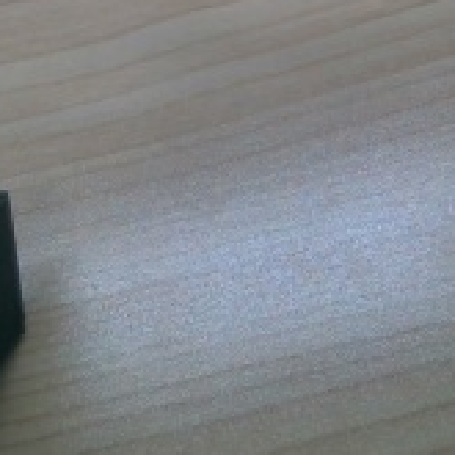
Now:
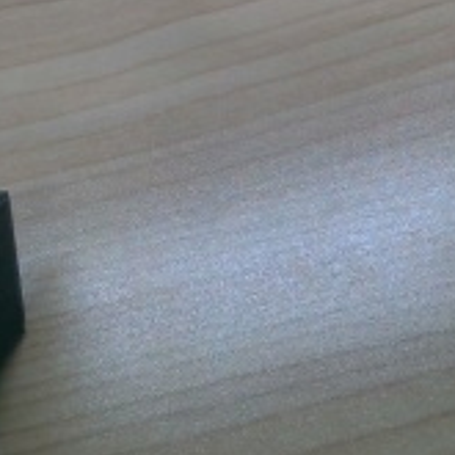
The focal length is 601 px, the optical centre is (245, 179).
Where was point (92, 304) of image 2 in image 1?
[91, 296]
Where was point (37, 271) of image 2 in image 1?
[37, 263]
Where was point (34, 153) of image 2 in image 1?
[34, 146]
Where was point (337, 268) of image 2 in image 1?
[335, 261]
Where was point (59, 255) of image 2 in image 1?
[59, 247]
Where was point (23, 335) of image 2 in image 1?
[23, 329]
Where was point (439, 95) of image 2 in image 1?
[437, 90]
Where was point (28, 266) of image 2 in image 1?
[29, 258]
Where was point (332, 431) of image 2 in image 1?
[329, 422]
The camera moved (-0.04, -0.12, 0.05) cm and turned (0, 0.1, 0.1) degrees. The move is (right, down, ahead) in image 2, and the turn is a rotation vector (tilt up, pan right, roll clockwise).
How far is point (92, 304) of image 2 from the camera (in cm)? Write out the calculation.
Same point in image 1: (91, 296)
Lens distortion: small
Without the rotation = (91, 296) rotated by (0, -0.1, -0.1) degrees = (90, 296)
Parallax in y = 296 − 304 = -8 px, too small to triangulate
Depth ≈ 10.0 cm
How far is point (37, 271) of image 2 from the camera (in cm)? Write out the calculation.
Same point in image 1: (37, 263)
Lens distortion: small
Without the rotation = (37, 263) rotated by (0, -0.1, -0.1) degrees = (36, 263)
Parallax in y = 263 − 271 = -8 px, too small to triangulate
Depth ≈ 10.3 cm
